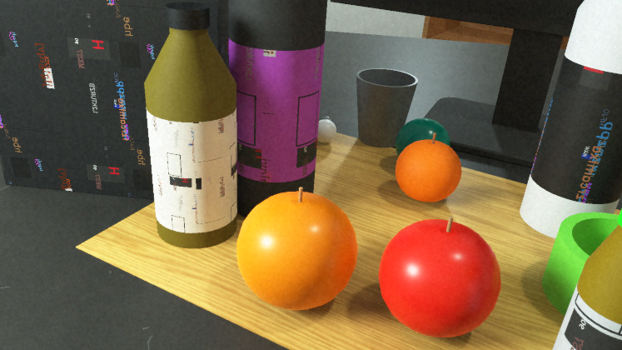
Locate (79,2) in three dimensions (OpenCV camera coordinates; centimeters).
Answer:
(-17.6, -13.1, 41.1)

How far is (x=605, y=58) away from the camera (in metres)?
0.40

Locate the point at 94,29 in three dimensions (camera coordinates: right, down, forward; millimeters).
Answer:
(-168, -113, 419)

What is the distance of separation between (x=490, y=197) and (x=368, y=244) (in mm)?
161

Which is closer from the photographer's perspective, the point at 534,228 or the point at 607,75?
the point at 607,75

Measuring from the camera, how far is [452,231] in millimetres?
335

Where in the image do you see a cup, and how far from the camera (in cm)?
(383,104), 58.9 cm

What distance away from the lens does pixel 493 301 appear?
1.071 feet

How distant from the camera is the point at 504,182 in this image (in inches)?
22.11

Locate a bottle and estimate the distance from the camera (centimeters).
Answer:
(192, 133), 37.8 centimeters

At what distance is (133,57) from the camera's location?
426mm

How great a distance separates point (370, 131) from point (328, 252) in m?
0.30

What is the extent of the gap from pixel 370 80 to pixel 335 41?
18.28 inches

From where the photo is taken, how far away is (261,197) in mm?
453

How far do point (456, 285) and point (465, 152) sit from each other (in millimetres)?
338

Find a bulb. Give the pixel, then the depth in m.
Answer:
[326,130], 0.606 m

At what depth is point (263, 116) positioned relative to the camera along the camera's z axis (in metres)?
0.42

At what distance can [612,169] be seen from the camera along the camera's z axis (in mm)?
432

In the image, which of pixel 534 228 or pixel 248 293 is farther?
pixel 534 228
